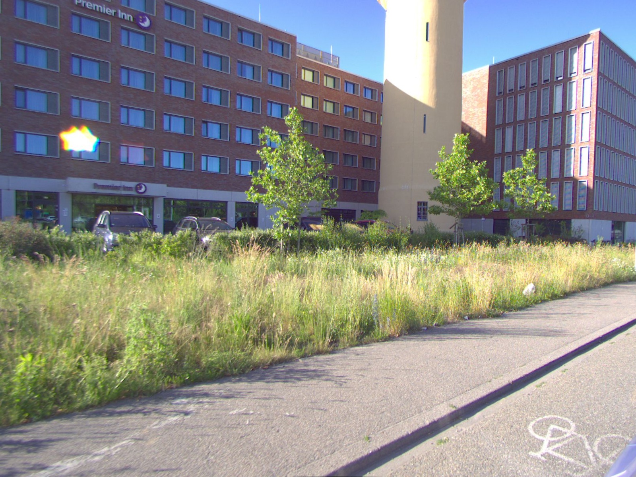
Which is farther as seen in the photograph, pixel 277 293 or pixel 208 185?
pixel 208 185

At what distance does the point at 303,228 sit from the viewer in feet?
52.2

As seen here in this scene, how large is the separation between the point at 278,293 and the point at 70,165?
30.0 m

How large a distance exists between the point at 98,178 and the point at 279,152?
69.4 ft

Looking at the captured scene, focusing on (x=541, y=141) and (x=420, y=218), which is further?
(x=541, y=141)

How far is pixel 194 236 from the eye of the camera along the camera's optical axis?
13.6 metres

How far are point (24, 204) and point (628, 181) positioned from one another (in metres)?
58.3

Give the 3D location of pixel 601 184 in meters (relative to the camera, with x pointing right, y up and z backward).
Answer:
(29.04, 5.32, -38.99)

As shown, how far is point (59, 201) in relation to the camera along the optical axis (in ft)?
98.8

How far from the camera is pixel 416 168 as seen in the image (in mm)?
39012

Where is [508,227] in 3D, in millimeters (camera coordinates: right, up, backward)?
(20111, 1162, -40623)

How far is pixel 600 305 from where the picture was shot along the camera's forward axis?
8.07 meters

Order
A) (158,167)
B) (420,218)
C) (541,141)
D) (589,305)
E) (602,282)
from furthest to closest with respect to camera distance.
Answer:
(541,141) → (420,218) → (158,167) → (602,282) → (589,305)

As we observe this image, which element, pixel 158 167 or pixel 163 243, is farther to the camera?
pixel 158 167

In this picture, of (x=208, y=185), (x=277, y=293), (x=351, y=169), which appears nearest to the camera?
(x=277, y=293)

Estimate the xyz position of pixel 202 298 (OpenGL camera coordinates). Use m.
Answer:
(-1.88, -0.95, -6.57)

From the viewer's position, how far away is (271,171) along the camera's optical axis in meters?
14.4

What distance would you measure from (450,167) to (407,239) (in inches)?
207

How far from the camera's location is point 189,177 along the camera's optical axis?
3535cm

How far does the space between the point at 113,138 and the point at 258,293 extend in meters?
30.1

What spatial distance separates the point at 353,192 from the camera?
51.5 metres

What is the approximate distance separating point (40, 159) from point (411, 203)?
3097 centimetres

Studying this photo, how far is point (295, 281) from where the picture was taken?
7683 millimetres
